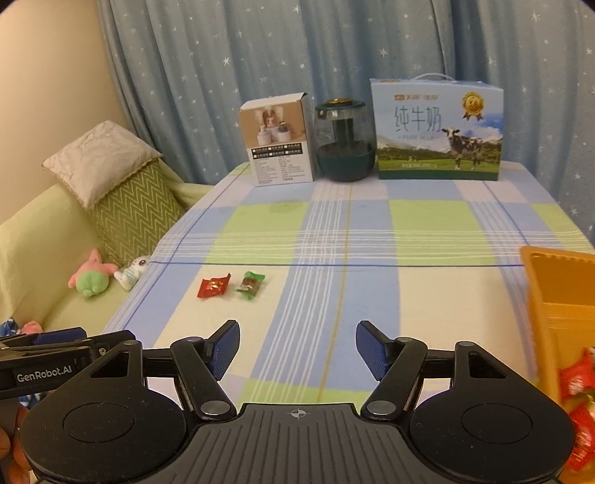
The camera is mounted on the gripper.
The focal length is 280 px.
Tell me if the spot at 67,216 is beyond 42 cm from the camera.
yes

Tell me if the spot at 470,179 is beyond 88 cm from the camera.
no

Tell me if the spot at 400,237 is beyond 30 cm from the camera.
yes

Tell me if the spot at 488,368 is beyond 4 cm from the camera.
yes

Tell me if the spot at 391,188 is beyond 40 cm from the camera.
yes

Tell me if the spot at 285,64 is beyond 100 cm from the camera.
no

